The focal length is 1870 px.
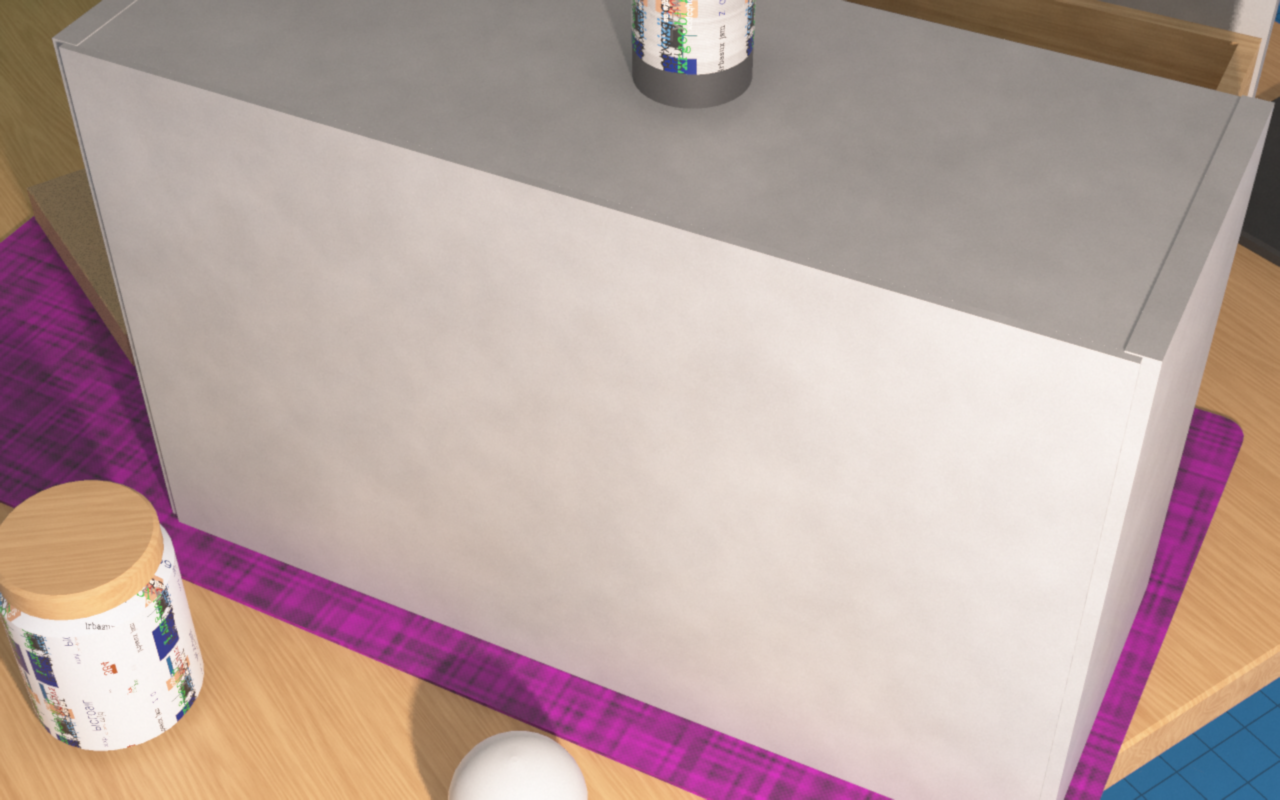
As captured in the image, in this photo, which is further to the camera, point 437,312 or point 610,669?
point 610,669

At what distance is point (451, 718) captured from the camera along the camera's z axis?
82.5 centimetres

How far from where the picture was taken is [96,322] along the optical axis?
3.355 feet

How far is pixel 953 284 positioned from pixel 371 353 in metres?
0.257

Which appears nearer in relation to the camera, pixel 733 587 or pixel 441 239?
pixel 441 239

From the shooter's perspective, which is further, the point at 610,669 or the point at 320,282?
the point at 610,669

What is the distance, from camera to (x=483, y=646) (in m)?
0.852

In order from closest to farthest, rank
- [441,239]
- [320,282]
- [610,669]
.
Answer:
[441,239] < [320,282] < [610,669]

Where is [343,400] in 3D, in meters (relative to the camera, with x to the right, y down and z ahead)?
(-0.125, 0.000, 0.789)

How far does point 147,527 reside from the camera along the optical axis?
2.535 ft

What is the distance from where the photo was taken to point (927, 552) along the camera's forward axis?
0.686 m

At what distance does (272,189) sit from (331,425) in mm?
123

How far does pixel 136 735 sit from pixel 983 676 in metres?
0.362

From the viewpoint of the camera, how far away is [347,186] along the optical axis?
704mm

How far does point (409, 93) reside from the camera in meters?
0.704

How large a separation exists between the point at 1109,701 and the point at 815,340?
280 millimetres

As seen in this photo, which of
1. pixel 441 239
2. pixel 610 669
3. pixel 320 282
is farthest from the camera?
pixel 610 669

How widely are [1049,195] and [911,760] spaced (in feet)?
0.818

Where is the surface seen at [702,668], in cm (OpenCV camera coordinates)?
(2.7, 11.4, 79.3)

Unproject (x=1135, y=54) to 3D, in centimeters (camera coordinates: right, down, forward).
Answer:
(21.6, -15.1, 81.5)

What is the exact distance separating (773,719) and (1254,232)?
459mm

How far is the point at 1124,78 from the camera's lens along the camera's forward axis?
707 mm

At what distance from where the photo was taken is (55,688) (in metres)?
0.781
